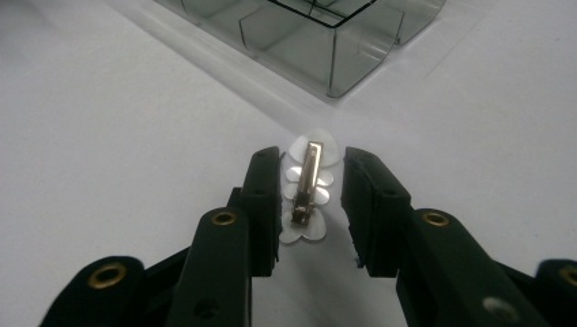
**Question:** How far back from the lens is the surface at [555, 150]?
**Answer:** 0.130 m or so.

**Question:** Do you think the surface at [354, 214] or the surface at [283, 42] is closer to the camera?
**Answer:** That would be the surface at [354, 214].

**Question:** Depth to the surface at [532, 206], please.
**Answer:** 0.115 m from the camera.

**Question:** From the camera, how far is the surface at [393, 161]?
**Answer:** Maybe 0.130 m.

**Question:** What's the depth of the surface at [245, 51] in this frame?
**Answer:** The depth is 0.174 m.

